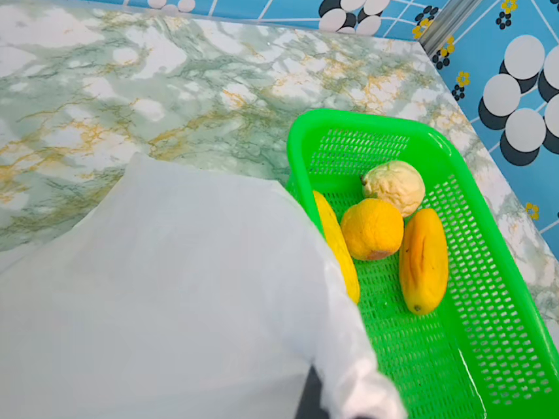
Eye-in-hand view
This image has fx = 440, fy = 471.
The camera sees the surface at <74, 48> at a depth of 49.0 cm.
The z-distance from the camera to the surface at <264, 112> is 57.4 cm.
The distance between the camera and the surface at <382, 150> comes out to 55.0 cm.
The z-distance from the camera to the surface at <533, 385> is 46.9 cm.
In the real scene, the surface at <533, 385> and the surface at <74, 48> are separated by 59.8 cm, point to point.
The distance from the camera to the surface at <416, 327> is 52.1 cm.
